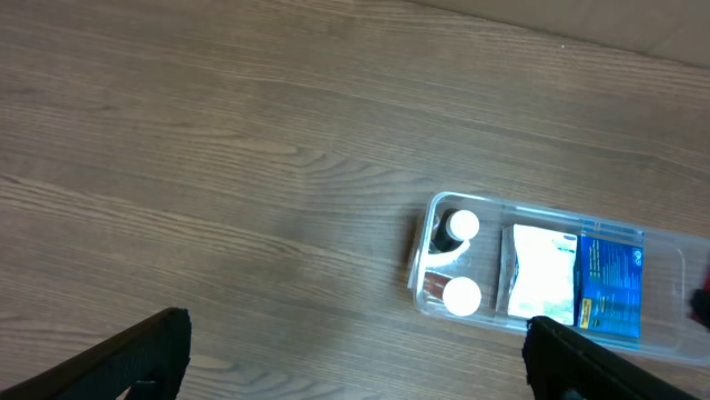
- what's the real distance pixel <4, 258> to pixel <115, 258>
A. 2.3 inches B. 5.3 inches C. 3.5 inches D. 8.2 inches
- B
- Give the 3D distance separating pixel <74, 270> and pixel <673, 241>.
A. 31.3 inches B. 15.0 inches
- A
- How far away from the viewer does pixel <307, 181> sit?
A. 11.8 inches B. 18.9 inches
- B
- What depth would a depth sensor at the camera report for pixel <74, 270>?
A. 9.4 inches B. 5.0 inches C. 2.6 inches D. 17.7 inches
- D
